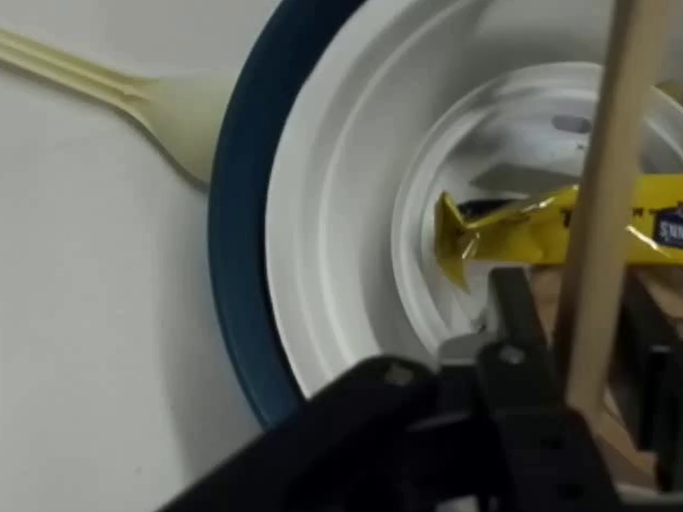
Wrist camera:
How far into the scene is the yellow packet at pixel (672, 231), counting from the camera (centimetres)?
approx. 20.0 centimetres
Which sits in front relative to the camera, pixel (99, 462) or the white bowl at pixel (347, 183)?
the white bowl at pixel (347, 183)
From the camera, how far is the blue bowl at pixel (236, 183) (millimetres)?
approx. 200 millimetres
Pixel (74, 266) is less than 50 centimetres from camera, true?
yes
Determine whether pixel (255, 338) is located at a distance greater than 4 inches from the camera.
yes
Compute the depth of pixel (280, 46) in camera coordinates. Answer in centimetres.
approx. 19.6 centimetres
